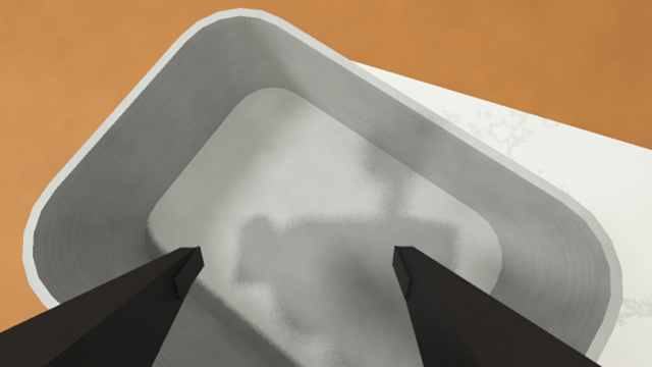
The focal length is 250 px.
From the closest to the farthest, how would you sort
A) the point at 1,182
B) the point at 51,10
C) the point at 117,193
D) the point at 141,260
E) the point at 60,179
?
the point at 60,179, the point at 117,193, the point at 141,260, the point at 1,182, the point at 51,10

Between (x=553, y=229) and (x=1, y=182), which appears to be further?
(x=1, y=182)

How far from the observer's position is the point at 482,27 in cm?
21.9

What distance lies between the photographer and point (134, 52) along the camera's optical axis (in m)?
0.23

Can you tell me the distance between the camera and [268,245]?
19.0cm

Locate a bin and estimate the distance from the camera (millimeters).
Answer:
[308,208], 193 millimeters

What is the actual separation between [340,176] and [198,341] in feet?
0.47

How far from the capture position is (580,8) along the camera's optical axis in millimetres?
218

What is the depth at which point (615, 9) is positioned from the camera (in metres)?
0.22

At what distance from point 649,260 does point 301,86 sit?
0.28 m

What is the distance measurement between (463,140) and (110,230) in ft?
0.73

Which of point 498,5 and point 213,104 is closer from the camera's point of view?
point 213,104

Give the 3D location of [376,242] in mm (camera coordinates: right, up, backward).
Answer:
(38, -44, -187)

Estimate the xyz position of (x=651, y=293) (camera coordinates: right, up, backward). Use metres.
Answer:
(0.230, -0.077, -0.176)

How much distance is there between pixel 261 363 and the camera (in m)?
0.17

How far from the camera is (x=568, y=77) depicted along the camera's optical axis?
207 millimetres

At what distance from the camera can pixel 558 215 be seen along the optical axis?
0.408ft

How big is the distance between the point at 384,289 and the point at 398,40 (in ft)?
0.68
